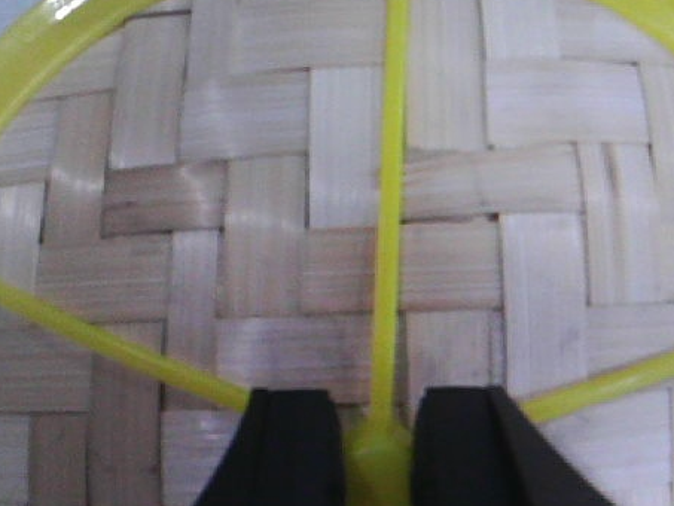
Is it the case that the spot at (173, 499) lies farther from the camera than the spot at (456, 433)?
Yep
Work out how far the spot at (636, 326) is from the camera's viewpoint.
I'd estimate 12.8cm.
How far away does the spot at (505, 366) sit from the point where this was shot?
Maybe 12.6cm.
